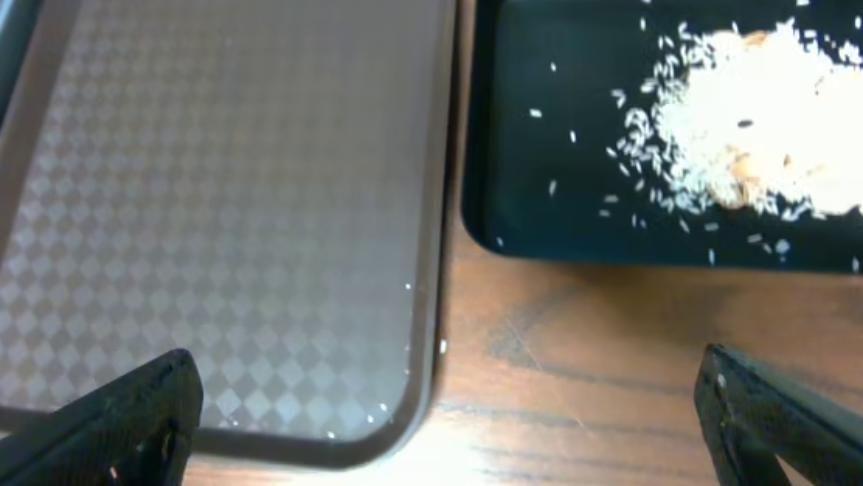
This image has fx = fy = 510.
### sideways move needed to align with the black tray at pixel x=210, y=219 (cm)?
14.2 left

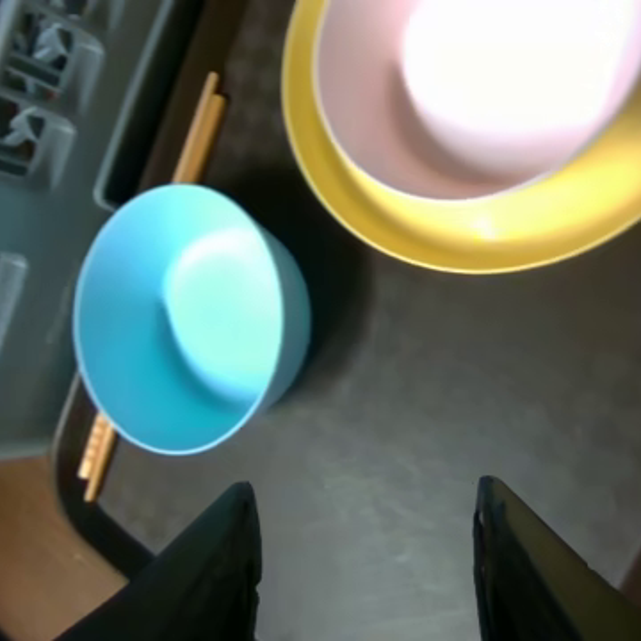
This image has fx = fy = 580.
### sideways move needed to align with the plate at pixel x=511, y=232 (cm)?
6.3 right

